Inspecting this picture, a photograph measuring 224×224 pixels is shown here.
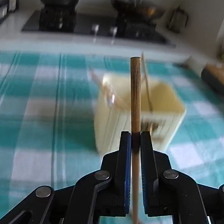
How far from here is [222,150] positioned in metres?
0.46

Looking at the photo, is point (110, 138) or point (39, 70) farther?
point (39, 70)

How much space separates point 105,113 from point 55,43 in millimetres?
460

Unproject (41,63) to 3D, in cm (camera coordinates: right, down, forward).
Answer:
(-25.0, -16.2, 62.4)

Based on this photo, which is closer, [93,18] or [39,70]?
[39,70]

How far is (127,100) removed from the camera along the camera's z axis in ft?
1.40

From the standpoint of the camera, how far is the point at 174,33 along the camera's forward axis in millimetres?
1196

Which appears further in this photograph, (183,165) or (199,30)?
(199,30)

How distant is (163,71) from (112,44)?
9.60 inches

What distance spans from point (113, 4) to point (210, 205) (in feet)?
3.33

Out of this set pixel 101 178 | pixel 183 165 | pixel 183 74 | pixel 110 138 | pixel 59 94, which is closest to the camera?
pixel 101 178

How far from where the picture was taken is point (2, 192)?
0.28 meters

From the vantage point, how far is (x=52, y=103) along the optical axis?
0.49 m

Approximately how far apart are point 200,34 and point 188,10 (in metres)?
0.24

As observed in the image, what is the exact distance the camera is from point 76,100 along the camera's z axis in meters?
0.52

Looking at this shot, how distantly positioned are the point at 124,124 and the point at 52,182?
17.3 centimetres

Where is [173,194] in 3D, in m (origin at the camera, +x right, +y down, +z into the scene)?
(0.023, 0.034, 0.069)

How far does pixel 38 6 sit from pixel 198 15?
105.0cm

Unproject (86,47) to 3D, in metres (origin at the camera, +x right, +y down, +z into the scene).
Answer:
(-0.103, -0.249, 0.707)

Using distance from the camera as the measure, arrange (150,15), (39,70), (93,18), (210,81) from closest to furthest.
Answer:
(39,70)
(210,81)
(150,15)
(93,18)

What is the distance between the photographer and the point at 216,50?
94.8 cm

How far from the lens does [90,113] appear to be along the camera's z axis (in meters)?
0.49

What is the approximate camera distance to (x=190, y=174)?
0.39m
